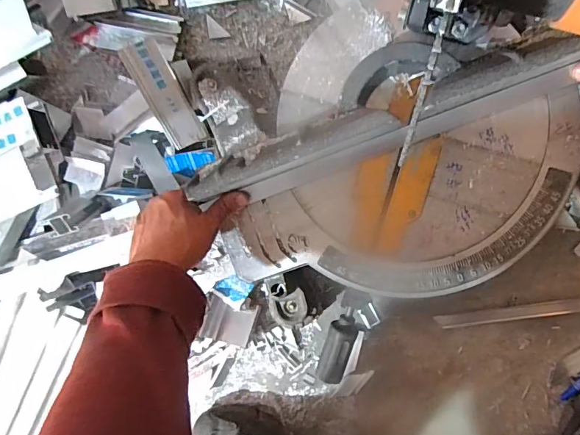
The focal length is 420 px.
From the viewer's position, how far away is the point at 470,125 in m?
0.435

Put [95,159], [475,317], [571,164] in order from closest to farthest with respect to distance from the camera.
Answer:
[571,164], [475,317], [95,159]

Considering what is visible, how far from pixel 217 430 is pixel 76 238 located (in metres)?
0.346

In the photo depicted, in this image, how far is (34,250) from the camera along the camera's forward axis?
0.671 meters

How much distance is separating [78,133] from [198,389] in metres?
0.424

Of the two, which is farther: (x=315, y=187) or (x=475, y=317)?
(x=475, y=317)

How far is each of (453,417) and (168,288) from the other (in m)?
0.473

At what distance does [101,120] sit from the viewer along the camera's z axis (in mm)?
639

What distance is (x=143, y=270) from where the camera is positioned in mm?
396

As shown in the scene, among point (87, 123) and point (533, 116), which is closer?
point (533, 116)

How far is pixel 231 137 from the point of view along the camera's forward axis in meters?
0.531

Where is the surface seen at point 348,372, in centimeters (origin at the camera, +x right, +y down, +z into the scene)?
(9.1, 23.9, 62.2)

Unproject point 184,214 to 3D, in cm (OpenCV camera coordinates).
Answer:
(-10.4, -0.1, 45.0)

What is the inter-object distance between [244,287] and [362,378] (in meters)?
0.226

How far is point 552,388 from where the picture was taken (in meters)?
0.548

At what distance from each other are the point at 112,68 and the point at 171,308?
1.461 feet

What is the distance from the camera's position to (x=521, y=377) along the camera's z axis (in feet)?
1.840

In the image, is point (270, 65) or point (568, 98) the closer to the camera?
point (568, 98)

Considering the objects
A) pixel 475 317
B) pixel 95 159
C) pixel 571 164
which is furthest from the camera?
pixel 95 159

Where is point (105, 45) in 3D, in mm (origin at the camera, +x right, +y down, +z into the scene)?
(-249, -236, 647)

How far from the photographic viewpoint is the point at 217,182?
43.9cm

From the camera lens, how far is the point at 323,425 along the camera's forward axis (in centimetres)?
63.8

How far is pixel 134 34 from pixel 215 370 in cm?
49.9
